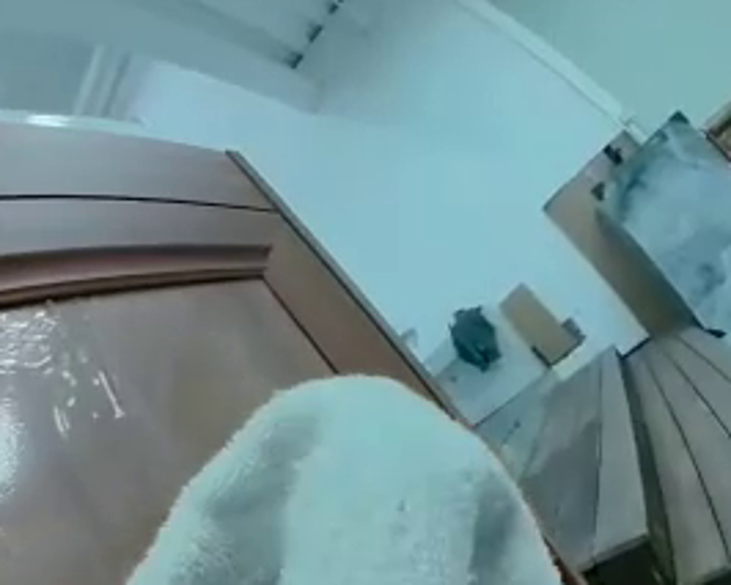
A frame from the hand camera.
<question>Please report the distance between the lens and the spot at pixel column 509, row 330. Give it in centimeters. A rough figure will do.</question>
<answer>Roughly 250 centimeters from the viewpoint.</answer>
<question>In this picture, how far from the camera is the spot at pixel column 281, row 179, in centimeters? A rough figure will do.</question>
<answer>Around 343 centimeters.</answer>
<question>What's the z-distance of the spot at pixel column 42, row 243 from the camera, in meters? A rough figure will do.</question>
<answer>Depth: 0.14 meters.</answer>
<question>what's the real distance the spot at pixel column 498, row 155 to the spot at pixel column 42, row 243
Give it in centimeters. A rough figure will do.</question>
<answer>~276 centimeters</answer>
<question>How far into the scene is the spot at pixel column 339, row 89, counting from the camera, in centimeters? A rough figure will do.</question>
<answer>Approximately 311 centimeters.</answer>
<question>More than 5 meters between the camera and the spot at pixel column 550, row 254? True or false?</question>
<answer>False</answer>
